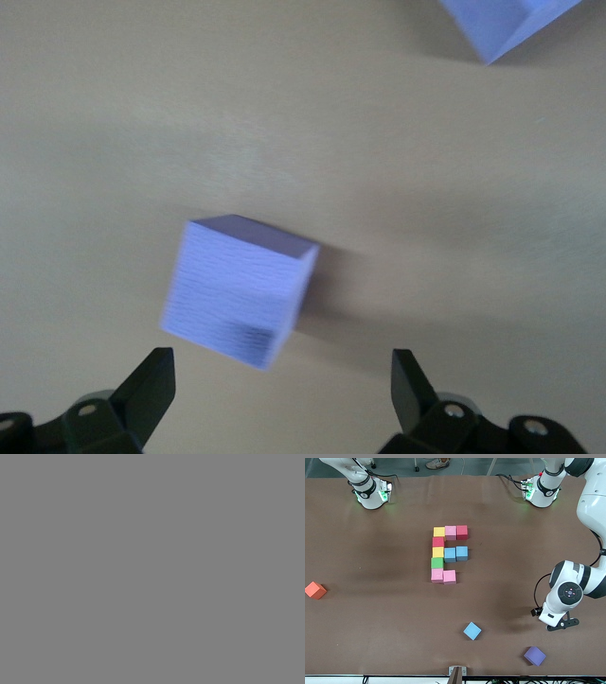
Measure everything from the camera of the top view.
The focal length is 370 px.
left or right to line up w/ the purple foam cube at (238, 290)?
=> Left
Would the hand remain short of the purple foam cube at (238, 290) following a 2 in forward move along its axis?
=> No
